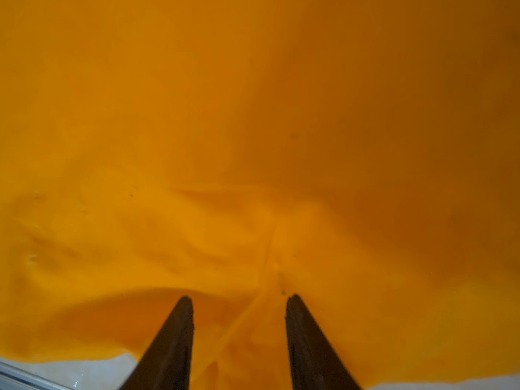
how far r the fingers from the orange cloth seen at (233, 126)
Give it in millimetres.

69 mm

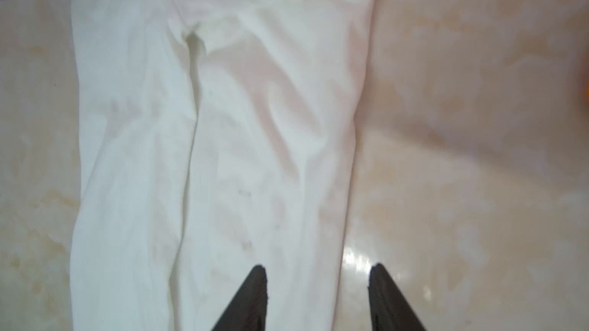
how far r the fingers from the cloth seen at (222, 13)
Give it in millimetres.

167 mm

